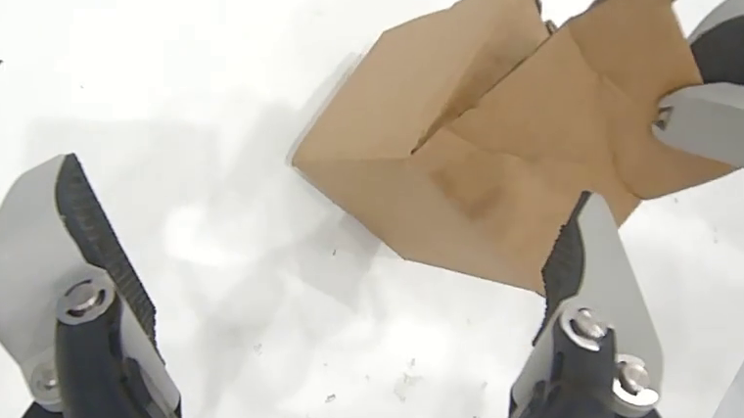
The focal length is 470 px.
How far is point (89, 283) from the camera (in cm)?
7.7
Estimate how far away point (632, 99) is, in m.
0.129
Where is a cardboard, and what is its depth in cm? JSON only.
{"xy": [466, 134], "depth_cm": 13.2}
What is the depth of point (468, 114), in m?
0.131
